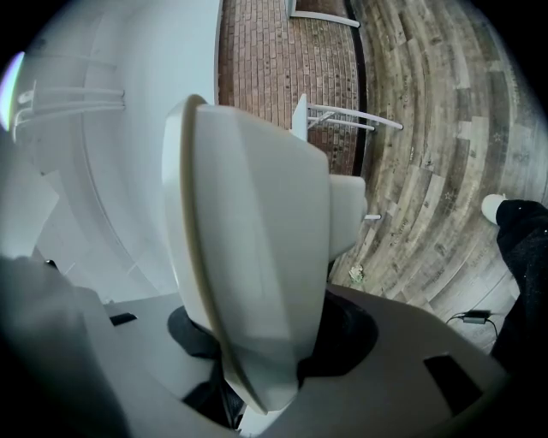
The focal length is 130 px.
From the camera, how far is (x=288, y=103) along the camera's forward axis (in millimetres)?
943

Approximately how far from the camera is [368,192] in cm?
106.5

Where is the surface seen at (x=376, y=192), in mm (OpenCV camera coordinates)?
(915, -214, 951)

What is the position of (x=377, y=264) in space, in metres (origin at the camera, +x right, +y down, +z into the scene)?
(0.904, 0.412, 0.901)

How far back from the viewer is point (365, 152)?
1.052 meters

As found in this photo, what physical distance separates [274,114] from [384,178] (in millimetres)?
1105

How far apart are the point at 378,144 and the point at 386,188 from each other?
1.329 ft

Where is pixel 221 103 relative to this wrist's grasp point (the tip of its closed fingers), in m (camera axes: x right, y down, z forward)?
(-0.485, -1.155, 0.851)

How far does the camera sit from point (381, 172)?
0.865m

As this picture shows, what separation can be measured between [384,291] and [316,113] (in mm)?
1635

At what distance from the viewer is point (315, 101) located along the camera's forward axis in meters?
0.915

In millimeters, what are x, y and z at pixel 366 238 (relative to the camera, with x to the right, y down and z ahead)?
(914, 206, 1095)

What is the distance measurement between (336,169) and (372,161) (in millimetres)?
359

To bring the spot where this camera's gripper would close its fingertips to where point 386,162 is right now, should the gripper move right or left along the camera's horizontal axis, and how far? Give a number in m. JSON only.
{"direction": "right", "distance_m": 0.921}

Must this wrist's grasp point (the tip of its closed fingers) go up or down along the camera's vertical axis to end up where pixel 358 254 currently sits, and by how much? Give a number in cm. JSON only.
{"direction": "down", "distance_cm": 34.7}

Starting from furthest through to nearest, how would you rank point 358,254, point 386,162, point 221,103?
1. point 358,254
2. point 221,103
3. point 386,162

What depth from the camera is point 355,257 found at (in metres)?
1.251

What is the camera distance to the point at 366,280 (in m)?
1.017

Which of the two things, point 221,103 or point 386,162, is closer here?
point 386,162

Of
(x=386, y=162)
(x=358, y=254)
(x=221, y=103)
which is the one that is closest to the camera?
(x=386, y=162)

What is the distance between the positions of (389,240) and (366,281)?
481 millimetres

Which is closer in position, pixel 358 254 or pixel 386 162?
pixel 386 162

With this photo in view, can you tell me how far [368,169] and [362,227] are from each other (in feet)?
1.912

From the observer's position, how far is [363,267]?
1.087m

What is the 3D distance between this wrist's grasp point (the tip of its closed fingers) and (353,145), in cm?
147.3

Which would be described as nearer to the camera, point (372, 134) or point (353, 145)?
point (372, 134)

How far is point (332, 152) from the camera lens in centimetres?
112.5
